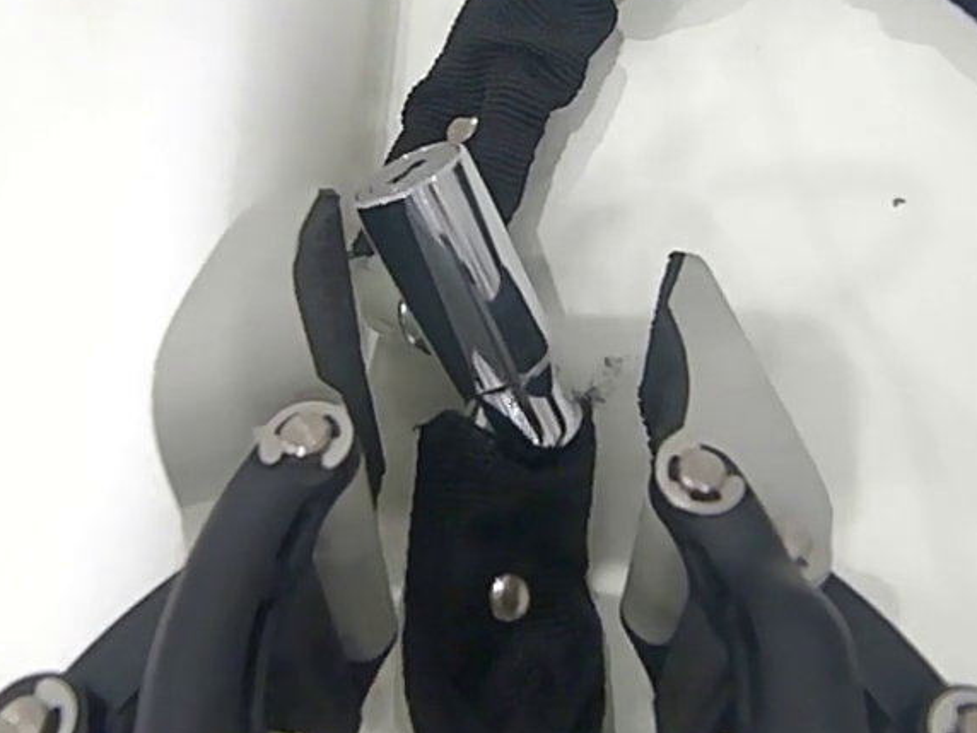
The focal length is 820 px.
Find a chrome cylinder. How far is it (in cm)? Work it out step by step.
Location: (456, 301)
Endpoints: (409, 153), (515, 434)
Span in the image = sqrt((515 - 409)^2 + (434 - 153)^2) = 300 px
Physical span: about 4.5 cm
Depth = focal length * physical span / span in the image = 820 * 4.5 / 300 = 12.3 cm
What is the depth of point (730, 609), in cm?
7.6
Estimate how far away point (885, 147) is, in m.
0.15
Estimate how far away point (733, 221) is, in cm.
15.0
